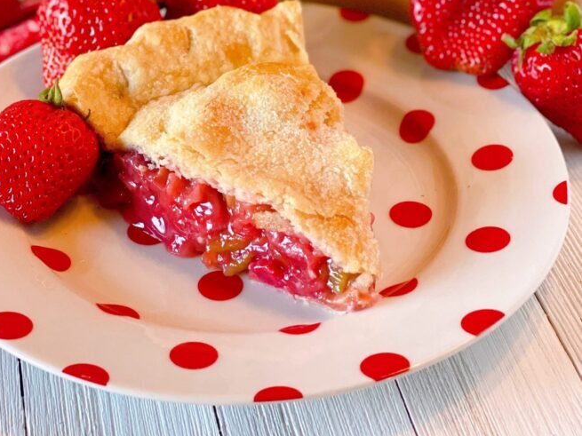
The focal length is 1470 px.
[request] From where the camera sits, does the spot at pixel (x=334, y=22) lie nearer than the slice of strawberry rhubarb pie seen at (x=234, y=150)? Write 1 for yes and 0 for no.
[reply] 0
[request] Give me the range from the camera to the spot at pixel (x=410, y=207).
[reply] 45.8 cm
[request] If you stretched a string from the spot at pixel (x=78, y=250) straight to the spot at pixel (x=334, y=22), how long would it be?
[reply] 14.5 cm
[request] How much is the distance from the slice of strawberry rhubarb pie seen at (x=234, y=150) to the spot at pixel (x=122, y=281)?
[reply] 5.1 cm
[request] Please report the distance between the lens and the spot at pixel (x=122, y=281).
[reply] 43.3 cm
[request] What's the distance to the spot at pixel (x=78, y=250) from the camera position?
[reply] 44.1 cm
